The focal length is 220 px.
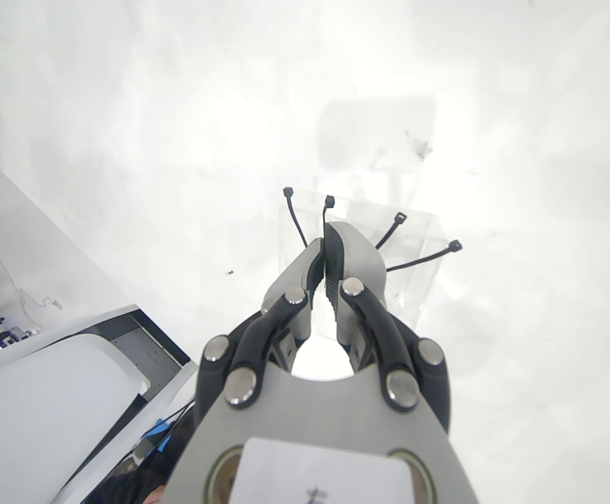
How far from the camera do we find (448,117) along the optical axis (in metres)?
0.12

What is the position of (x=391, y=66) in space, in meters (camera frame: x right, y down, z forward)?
(0.038, -0.094, 0.118)

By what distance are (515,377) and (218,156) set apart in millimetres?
286

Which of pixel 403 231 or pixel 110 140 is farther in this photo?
pixel 110 140

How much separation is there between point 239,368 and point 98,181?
12.40 inches

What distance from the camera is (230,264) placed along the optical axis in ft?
0.73

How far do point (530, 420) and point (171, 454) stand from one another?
1190 millimetres

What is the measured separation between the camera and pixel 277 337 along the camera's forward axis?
75mm

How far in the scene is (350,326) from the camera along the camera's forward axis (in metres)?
0.09

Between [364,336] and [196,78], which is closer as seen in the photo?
[364,336]

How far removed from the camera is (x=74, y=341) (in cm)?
32.8

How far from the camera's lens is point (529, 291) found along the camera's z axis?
13.4 cm

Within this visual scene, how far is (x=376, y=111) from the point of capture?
128 mm

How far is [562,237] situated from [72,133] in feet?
1.43

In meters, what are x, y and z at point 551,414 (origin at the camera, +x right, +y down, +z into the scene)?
(0.169, 0.132, 0.156)

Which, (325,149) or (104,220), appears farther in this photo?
(104,220)

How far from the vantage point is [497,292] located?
14.1 centimetres
